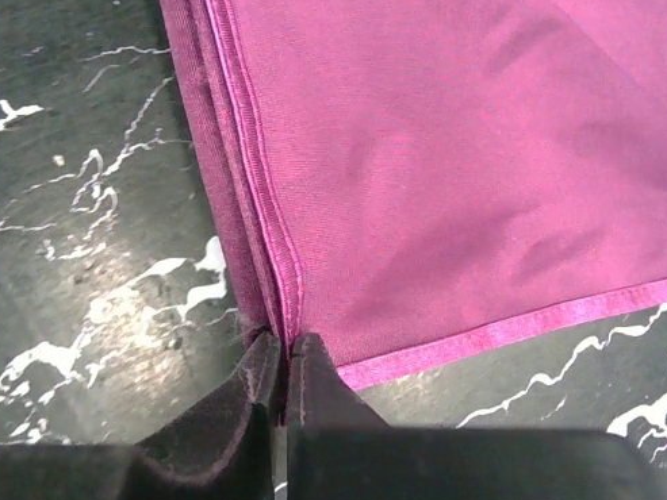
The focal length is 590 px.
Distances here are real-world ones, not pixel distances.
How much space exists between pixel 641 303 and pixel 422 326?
0.279 feet

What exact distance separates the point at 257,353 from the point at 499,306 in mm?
118

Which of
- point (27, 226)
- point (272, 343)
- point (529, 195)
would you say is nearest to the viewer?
point (272, 343)

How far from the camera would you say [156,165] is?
0.197 meters

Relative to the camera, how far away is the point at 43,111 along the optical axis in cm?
19.0

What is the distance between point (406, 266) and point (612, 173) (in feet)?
0.277

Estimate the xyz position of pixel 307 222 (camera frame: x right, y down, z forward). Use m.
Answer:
(-0.009, -0.009, 0.201)

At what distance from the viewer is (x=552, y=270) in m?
0.217

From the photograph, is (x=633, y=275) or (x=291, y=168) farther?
(x=633, y=275)

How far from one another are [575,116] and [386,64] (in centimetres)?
7.2

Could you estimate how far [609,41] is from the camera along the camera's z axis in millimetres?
216

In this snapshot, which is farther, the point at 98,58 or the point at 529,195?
the point at 529,195

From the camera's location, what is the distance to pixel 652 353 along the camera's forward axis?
229 millimetres

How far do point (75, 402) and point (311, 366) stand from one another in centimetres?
12.2

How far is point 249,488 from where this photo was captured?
0.073 m

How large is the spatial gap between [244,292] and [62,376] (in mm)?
69

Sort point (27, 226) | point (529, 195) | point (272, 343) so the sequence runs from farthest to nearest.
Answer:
1. point (529, 195)
2. point (27, 226)
3. point (272, 343)

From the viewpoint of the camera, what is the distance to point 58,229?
0.634 ft

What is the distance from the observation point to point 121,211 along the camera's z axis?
0.642 ft

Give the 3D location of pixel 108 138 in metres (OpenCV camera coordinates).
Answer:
(-0.075, -0.037, 0.194)

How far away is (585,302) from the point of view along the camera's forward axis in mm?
219

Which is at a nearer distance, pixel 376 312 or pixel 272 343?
pixel 272 343

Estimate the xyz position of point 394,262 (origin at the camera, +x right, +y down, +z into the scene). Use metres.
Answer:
(0.021, 0.005, 0.207)
